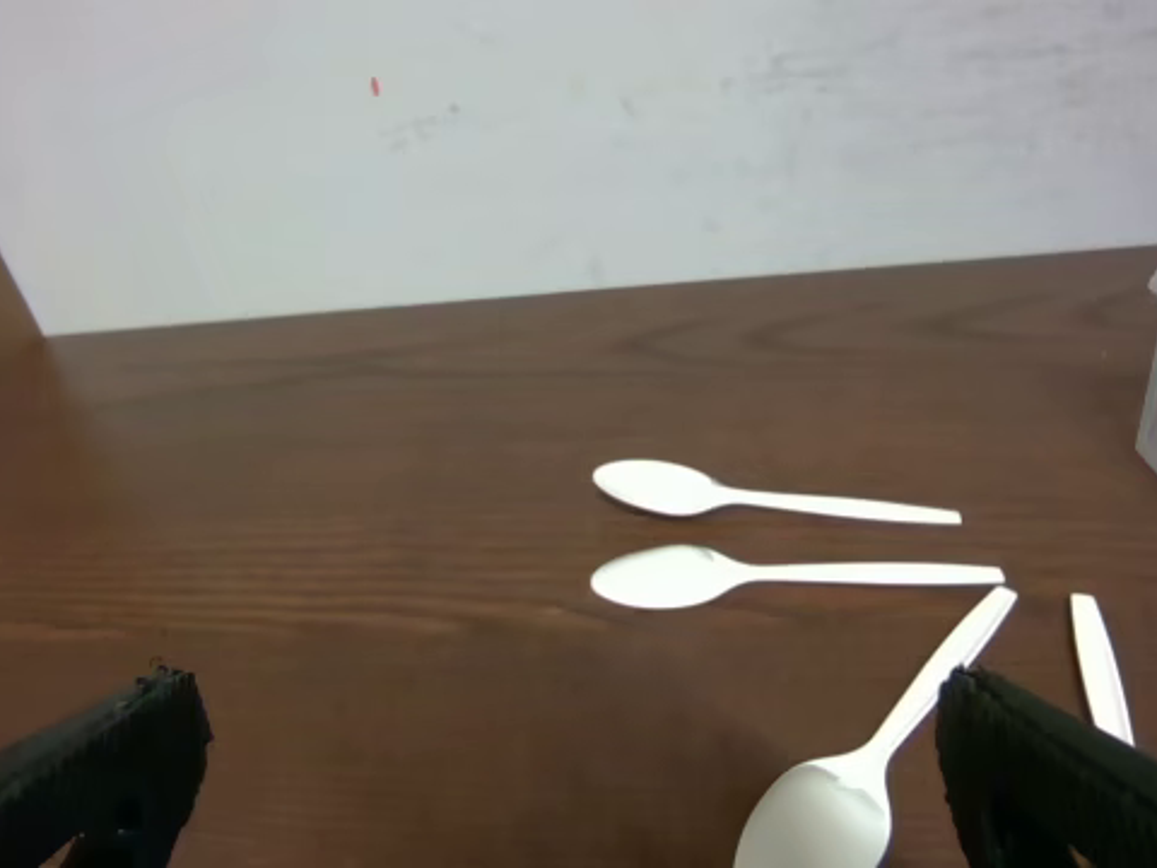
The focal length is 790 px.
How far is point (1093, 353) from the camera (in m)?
0.449
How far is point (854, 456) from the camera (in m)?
0.398
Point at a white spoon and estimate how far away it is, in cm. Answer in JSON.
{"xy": [671, 577], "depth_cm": 34.2}
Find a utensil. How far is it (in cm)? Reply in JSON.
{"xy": [823, 820], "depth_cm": 24.1}
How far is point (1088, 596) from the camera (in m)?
0.303
